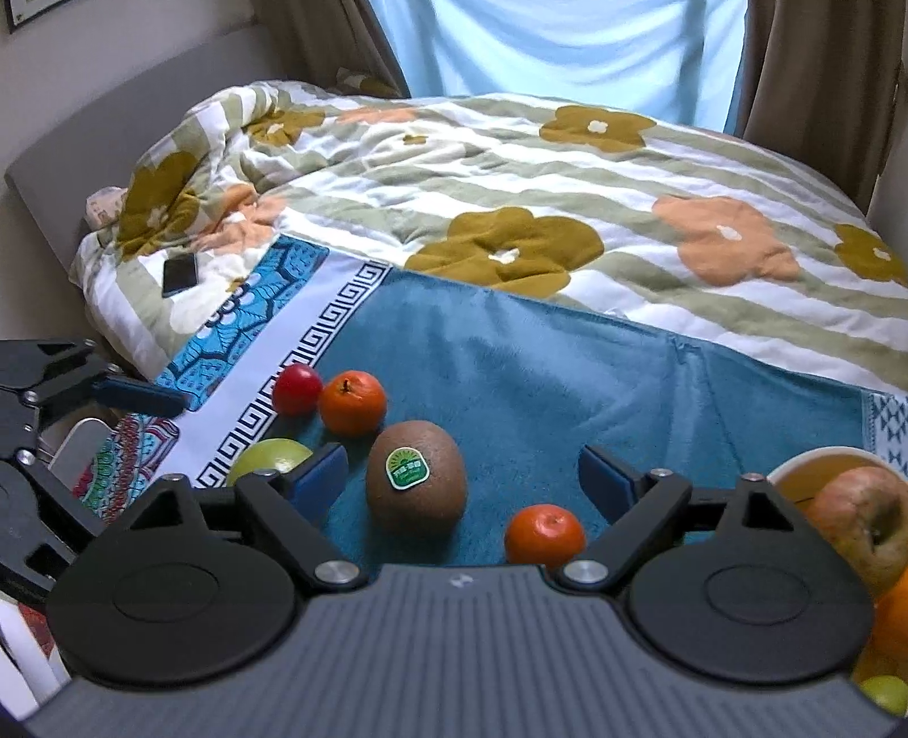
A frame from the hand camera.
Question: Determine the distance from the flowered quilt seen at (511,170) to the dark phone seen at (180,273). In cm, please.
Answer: 72.2 cm or so.

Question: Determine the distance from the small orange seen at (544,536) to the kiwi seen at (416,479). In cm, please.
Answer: 6.3 cm or so.

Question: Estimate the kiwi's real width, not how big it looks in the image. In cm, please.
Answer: The kiwi: about 4.8 cm.

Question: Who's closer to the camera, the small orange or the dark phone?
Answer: That's the small orange.

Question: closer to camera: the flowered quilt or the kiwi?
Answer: The nearer one is the kiwi.

